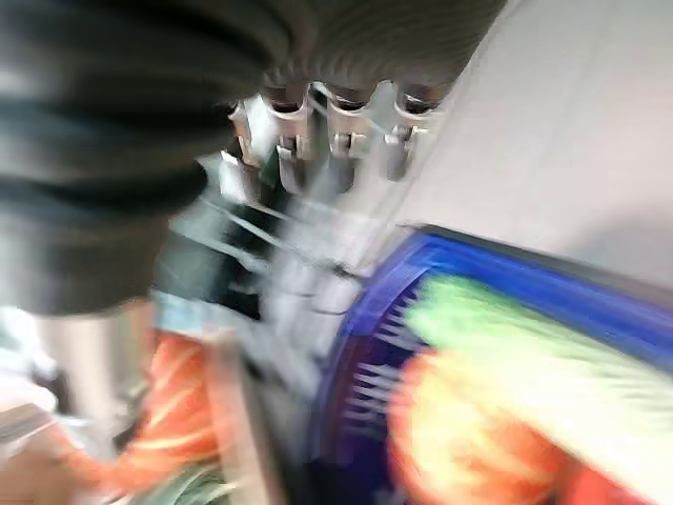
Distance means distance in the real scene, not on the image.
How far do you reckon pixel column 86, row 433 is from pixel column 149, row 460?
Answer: 43.0 centimeters
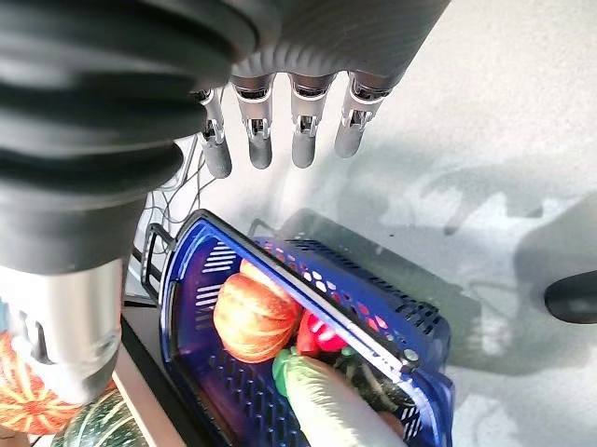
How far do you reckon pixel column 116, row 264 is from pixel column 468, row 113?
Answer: 71.7 centimeters
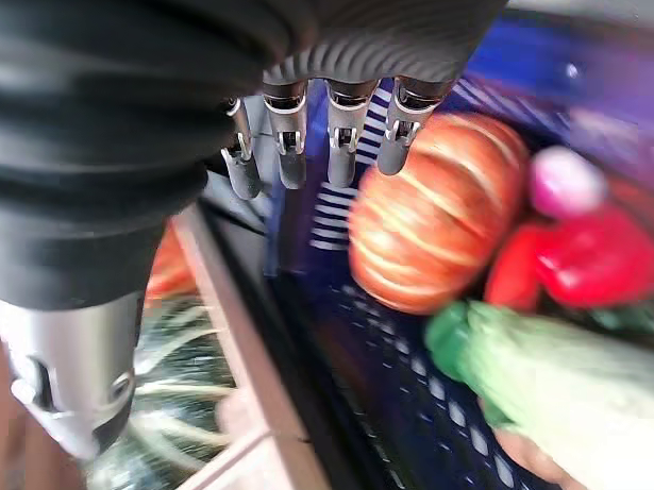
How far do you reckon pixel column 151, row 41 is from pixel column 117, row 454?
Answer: 38.4 centimeters
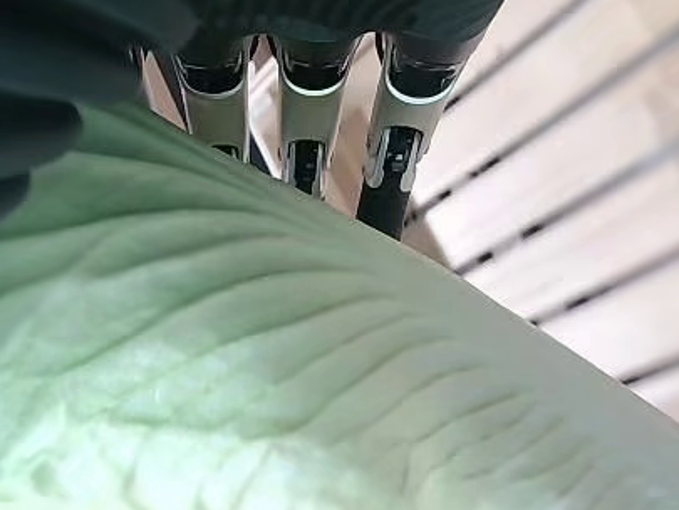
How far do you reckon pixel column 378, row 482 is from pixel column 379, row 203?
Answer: 8.1 centimeters
